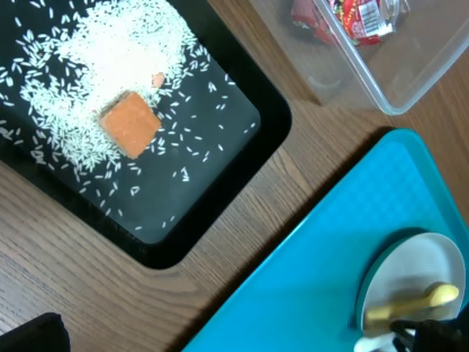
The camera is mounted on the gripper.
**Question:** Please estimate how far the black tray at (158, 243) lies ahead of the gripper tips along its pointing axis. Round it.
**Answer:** 21 cm in the pointing direction.

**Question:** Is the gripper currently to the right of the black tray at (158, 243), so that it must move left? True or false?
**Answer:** True

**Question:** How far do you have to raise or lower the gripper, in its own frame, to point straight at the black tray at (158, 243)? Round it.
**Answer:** Move 11 cm down.

